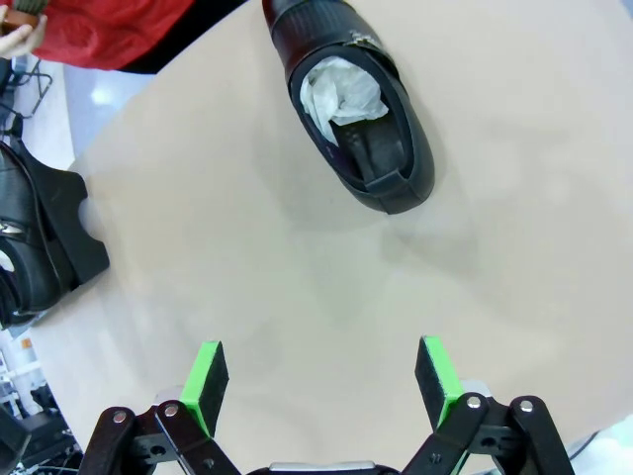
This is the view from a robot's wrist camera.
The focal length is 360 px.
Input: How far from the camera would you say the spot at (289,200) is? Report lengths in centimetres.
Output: 36 centimetres, roughly.
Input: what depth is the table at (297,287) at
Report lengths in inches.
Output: Somewhere near 14 inches.
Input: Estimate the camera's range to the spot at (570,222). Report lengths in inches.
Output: About 10 inches from the camera.
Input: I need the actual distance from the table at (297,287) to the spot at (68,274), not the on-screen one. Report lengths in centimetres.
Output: Roughly 32 centimetres in a straight line.
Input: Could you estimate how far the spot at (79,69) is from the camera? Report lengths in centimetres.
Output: Looks like 178 centimetres.
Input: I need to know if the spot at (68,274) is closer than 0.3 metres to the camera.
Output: no
